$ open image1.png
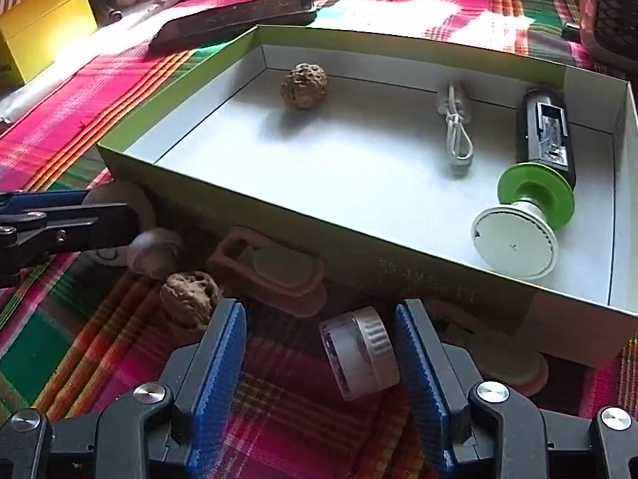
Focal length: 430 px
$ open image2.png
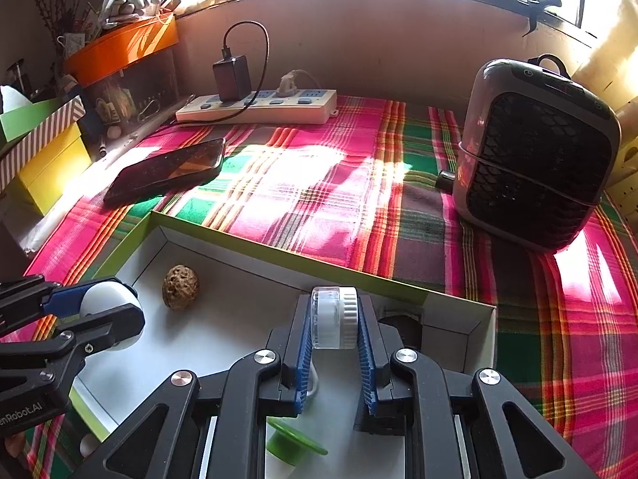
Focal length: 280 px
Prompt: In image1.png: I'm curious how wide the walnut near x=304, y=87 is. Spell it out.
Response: three centimetres

